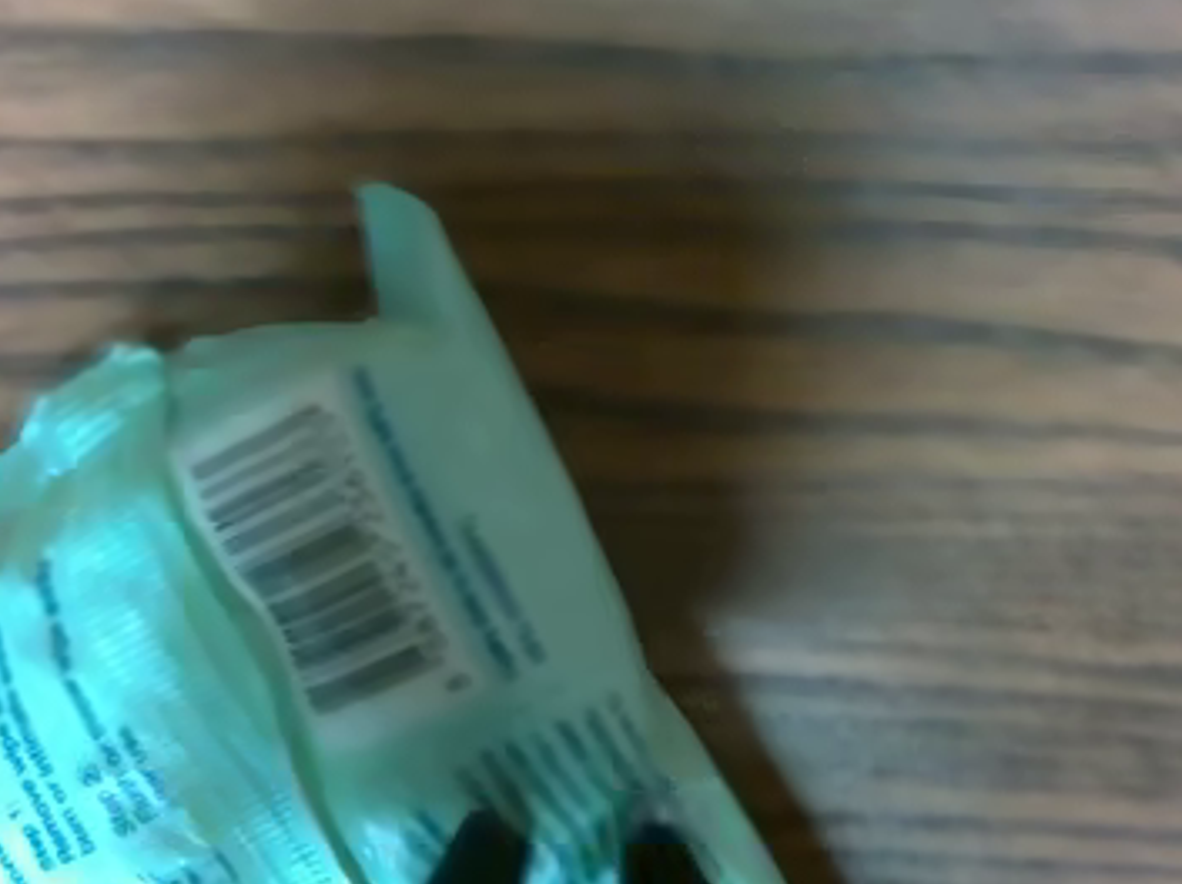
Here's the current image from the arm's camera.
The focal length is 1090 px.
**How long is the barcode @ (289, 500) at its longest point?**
2.4 cm

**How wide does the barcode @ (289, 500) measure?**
1.3 cm

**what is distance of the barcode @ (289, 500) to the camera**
8.8 cm

